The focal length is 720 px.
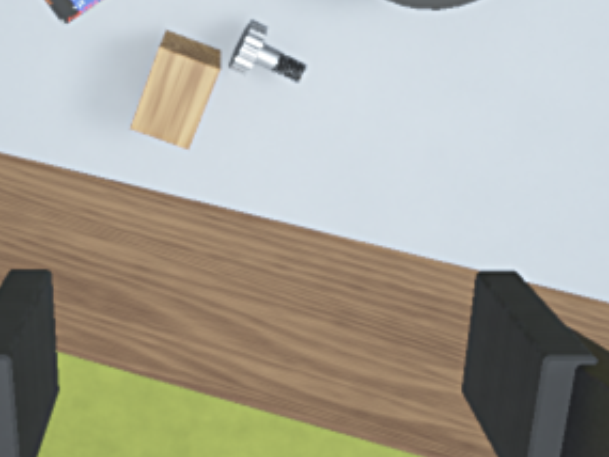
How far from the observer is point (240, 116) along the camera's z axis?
40.6cm

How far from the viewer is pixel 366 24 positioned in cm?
39.0

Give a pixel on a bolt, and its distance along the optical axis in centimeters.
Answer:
[263,54], 37.1 centimeters

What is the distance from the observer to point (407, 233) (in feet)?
1.483

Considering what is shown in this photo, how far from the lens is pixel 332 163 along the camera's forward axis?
0.426 metres

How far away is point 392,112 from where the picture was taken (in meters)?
0.415

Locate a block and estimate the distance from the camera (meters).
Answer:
(178, 90), 0.352 meters

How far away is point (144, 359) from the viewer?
0.480m
